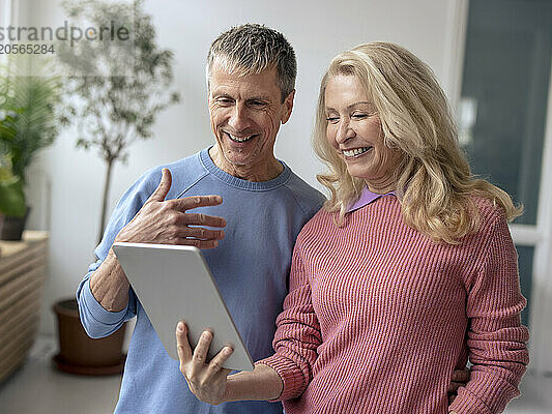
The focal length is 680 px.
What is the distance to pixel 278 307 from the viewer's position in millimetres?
1524

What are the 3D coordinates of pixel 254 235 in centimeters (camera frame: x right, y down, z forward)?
(-5, 6, 150)

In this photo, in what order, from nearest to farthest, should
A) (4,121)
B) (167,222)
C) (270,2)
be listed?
(167,222) → (4,121) → (270,2)

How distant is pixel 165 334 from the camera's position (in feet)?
4.19

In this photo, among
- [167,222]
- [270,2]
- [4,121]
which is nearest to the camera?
[167,222]

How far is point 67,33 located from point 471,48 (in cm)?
258

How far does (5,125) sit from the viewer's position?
11.8 ft

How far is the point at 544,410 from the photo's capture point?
149 inches

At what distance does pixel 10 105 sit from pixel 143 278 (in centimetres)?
280

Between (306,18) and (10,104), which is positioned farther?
(306,18)

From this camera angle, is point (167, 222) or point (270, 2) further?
point (270, 2)

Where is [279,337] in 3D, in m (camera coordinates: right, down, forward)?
(0.01, 0.28, 1.46)

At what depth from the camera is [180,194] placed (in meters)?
1.50

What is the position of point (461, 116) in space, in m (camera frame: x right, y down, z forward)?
(1.24, -0.61, 4.52)

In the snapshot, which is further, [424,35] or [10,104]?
[424,35]

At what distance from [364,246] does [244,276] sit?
269mm

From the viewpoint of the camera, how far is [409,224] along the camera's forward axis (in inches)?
54.7

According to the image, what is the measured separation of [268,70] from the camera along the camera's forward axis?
4.73 ft

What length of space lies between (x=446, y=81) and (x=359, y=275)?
10.9 ft

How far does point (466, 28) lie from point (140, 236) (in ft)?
12.1

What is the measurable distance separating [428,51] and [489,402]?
3440 mm

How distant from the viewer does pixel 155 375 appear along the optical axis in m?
1.48

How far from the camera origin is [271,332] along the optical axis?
1.52 metres
